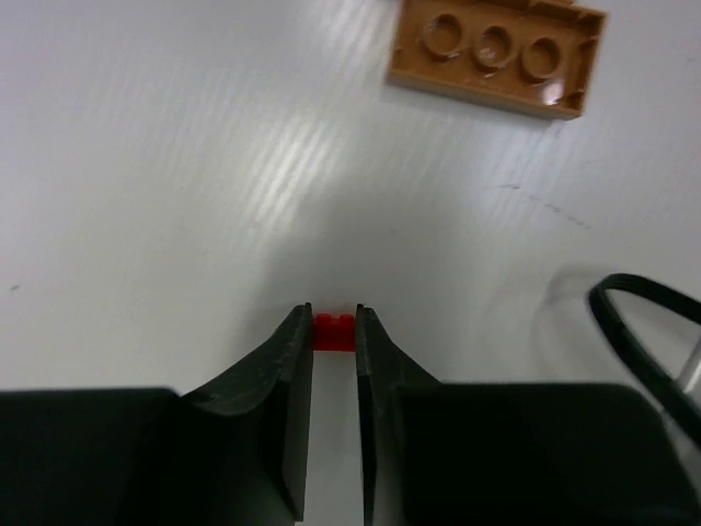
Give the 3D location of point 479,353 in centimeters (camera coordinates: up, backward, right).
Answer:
(-3.3, -15.6, 4.5)

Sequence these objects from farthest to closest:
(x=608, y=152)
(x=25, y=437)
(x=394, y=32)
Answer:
1. (x=608, y=152)
2. (x=394, y=32)
3. (x=25, y=437)

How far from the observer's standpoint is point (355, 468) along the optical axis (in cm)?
16.0

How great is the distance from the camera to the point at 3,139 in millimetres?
138

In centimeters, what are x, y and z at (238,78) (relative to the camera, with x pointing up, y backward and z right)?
(6.0, -13.9, -3.8)

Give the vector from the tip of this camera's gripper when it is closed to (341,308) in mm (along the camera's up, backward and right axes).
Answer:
(3, -2, 2)

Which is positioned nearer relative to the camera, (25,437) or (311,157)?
(25,437)

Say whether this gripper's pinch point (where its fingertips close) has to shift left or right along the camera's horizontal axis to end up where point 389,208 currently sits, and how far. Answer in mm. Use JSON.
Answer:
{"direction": "right", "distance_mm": 19}

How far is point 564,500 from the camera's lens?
0.029 meters

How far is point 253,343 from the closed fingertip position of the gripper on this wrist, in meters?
0.031

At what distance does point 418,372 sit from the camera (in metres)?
0.089

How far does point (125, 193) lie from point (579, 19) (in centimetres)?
15.5

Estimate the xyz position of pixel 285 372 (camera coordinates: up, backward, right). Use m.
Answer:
(-0.022, -0.089, -0.014)

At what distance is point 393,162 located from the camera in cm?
14.5

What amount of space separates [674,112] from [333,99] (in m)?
0.118

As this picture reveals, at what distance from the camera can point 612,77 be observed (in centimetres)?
14.4

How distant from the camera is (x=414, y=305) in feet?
0.499

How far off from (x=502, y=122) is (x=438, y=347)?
81mm

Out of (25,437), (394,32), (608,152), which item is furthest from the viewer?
(608,152)

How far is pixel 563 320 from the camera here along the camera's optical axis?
0.511 feet

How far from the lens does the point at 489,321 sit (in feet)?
0.507

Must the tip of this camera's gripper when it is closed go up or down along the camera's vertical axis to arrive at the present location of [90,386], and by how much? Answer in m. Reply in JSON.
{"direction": "down", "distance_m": 0.025}

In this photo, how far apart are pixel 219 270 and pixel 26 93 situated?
8.2 centimetres

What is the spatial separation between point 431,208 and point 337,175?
0.034m

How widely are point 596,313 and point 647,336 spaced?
0.059 metres

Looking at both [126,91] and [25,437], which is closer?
[25,437]
